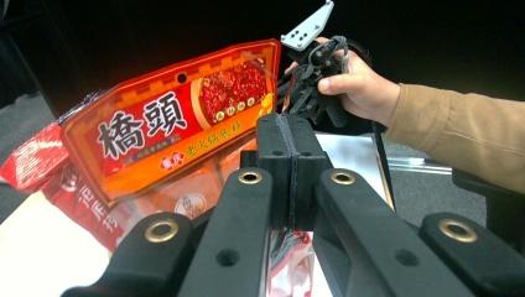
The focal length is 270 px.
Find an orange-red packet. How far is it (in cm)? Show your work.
Position in the image: (173, 114)
Edge pixels: (77, 167), (278, 61)
Span in pixels = sqrt((278 - 77)**2 + (167 - 61)**2) = 227 px
Physical span ~ 19.1 cm
Distance = focal length * physical span / span in pixels = 270 * 19.1 / 227 = 22.7 cm
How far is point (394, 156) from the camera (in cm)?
146.0
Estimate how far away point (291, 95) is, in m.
0.388
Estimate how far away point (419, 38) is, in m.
0.813
